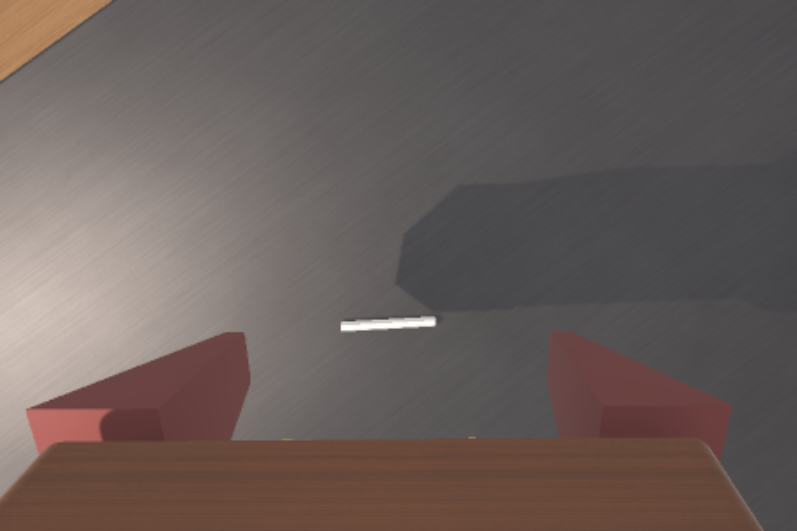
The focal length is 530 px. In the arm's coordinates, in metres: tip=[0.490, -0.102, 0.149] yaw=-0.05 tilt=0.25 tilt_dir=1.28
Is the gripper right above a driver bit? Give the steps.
Driver bit: pixel (387, 324)
Spot straight below the gripper: (399, 302)
Gap right in the picture ≈ -0.005 m
Gap up in the picture ≈ -0.007 m
Picture right, in the arm's axes = (cos(yaw), sin(yaw)) = (cos(-0.05), sin(-0.05)) = (0.999, -0.050)
Picture up, in the arm's axes = (-sin(yaw), cos(yaw)) = (0.050, 0.999)
Move = gap right × picture right + gap up × picture up = -0.005 × (0.999, -0.050) + (-0.007) × (0.050, 0.999) = (-0.005, -0.007) m
Target = tip + move = (0.490, -0.102) + (-0.005, -0.007) = (0.485, -0.109) m
Length of the move = √((-0.005)² + (-0.007)²) = 0.009 m
Lined up (within 0.02 m)? 0.009 < 0.02, so yes
